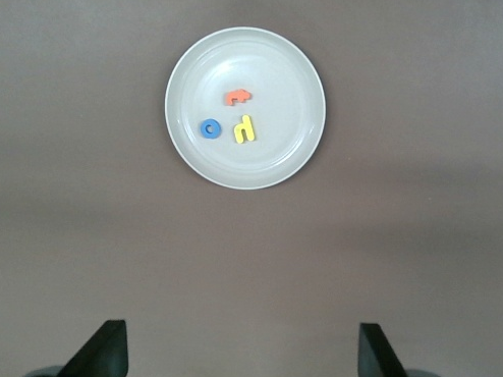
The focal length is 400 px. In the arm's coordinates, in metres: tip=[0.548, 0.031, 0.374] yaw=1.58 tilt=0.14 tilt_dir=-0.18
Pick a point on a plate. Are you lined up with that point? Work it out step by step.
Plate: at (245, 109)
Where the gripper would land: (268, 163)
Offset right in the image ≈ -0.028 m
Offset up in the image ≈ 0.069 m
Image right, in the arm's axes = (cos(yaw), sin(yaw)) = (cos(1.58), sin(1.58)) = (-0.009, 1.000)
Image up, in the arm's axes = (-sin(yaw), cos(yaw)) = (-1.000, -0.009)
Move = offset right · image right + offset up · image up = -0.028 · (-0.009, 1.000) + 0.069 · (-1.000, -0.009) = (-0.069, -0.029) m
New position = tip + move = (0.548, 0.031) + (-0.069, -0.029) = (0.479, 0.002) m
Length of the move = √((-0.069)² + (-0.029)²) = 0.075 m
Lined up (within 0.02 m)? 0.075 ≥ 0.02, so no
